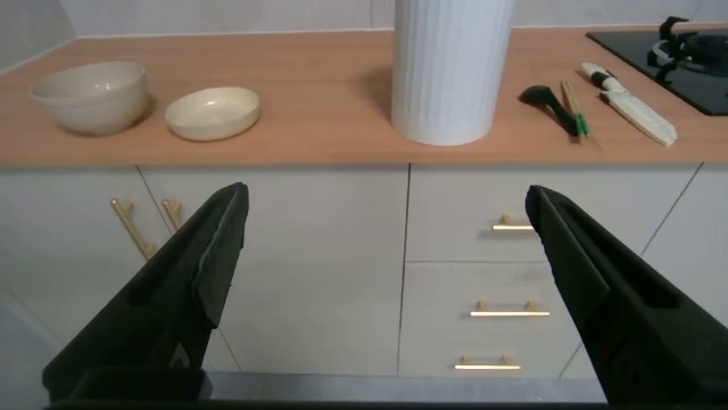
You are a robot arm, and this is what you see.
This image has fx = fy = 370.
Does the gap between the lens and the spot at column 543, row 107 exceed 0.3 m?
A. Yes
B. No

A

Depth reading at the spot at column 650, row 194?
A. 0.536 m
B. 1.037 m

A

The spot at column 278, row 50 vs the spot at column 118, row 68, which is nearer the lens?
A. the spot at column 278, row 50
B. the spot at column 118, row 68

B

